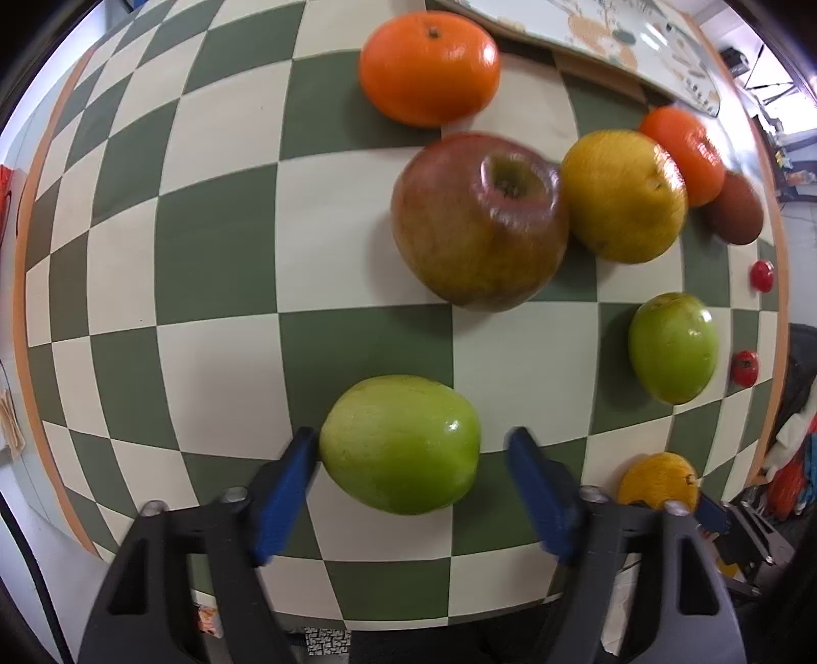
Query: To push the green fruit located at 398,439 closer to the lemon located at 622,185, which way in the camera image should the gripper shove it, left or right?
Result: Right
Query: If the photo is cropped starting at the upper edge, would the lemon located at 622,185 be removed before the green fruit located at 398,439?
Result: Yes
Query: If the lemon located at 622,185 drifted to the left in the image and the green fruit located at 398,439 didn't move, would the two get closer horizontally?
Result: Yes
